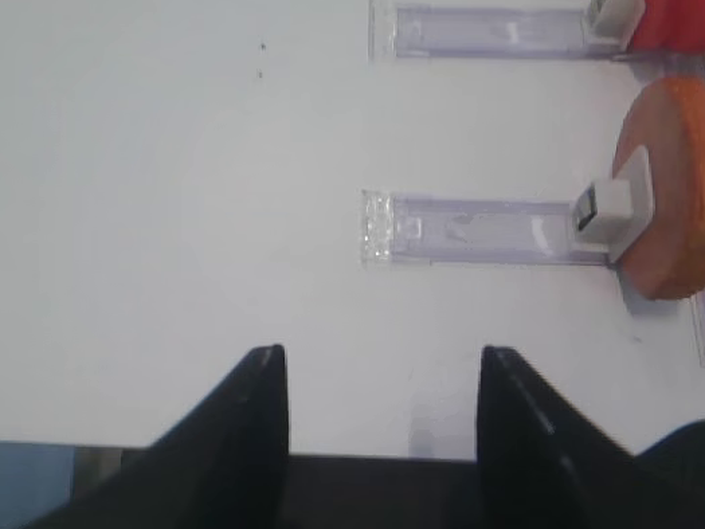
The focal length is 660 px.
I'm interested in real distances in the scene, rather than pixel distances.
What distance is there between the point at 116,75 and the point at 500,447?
0.348m

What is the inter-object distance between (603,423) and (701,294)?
0.268 feet

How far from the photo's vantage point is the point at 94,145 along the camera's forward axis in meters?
0.365

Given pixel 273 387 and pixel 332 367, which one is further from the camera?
pixel 332 367

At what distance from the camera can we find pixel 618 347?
1.035 ft

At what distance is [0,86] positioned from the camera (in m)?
0.381

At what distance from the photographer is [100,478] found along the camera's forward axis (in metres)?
0.309

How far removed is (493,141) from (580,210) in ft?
0.220

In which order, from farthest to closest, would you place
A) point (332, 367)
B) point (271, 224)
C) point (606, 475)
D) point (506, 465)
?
point (271, 224) > point (332, 367) > point (506, 465) > point (606, 475)

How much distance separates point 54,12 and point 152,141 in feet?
0.373

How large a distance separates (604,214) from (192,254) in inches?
7.96

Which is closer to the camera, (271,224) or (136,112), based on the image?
(271,224)

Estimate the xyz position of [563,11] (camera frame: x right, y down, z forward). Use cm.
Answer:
(12.6, -15.1, 38.2)

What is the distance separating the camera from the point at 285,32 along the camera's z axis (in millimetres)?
386

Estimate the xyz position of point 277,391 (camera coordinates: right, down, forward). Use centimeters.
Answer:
(-1.2, 2.1, 11.0)

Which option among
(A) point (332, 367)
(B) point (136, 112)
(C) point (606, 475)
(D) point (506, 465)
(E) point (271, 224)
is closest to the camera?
(C) point (606, 475)

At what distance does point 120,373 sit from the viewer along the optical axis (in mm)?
323

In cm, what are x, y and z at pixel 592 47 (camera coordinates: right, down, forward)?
(13.8, -12.5, 36.9)

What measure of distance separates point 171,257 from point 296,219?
66 mm

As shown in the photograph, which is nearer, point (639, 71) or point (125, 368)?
point (125, 368)

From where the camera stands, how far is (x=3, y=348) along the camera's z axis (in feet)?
1.080

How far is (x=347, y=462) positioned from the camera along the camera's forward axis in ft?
1.005

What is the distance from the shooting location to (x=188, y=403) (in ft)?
1.038
